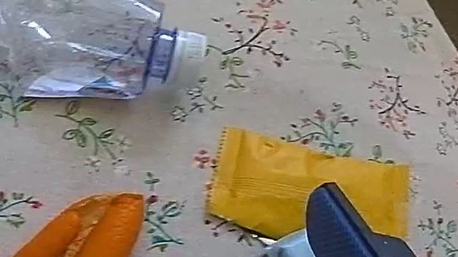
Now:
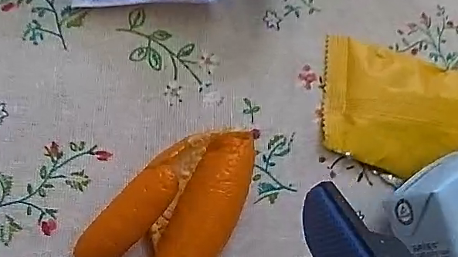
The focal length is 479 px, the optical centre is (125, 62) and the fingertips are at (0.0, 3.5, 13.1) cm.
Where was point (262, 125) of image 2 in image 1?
[160, 193]
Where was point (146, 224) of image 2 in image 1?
[58, 254]
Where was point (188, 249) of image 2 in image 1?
out of view
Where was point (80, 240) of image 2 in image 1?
out of view
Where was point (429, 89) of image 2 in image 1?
[312, 173]
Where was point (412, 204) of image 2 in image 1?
out of view
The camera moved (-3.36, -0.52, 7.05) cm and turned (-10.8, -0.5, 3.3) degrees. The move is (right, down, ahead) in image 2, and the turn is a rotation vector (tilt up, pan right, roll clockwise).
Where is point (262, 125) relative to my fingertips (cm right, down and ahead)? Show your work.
In image 1: (160, 193)
Lens distortion: small
Without the rotation = (160, 193) rotated by (10.8, 0.5, -3.3) degrees = (168, 98)
Shift in x = 168 - 262 = -94 px
Pixels from centre = 168 - 125 = 43 px
Depth = (focal length · move right - pixels from centre · move ahead) / shift = (479 · (-3.36) - 43 · 7.05) / (-94) = (-1609.44 - 303.15) / (-94) = -1912.59 / (-94) = 20.3 cm
Right of the camera ≈ 6.0 cm
Down from the camera ≈ 2.8 cm
Offset = (right, down, depth) - fingertips = (6.0, 2.8, 20.3) - (0.0, 3.5, 13.1) = (6.0, -0.7, 7.2) cm
Would closing now pinch that exact spot? no
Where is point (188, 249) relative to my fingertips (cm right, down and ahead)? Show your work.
In image 1: out of view, so can't triangulate
Depth by eye ≈ 15.4 cm
Right of the camera ≈ 2.1 cm
Down from the camera ≈ 6.4 cm
Offset = (right, down, depth) - fingertips = (2.1, 6.4, 15.4) - (0.0, 3.5, 13.1) = (2.1, 2.9, 2.3) cm
Would closing now pinch that exact spot? no
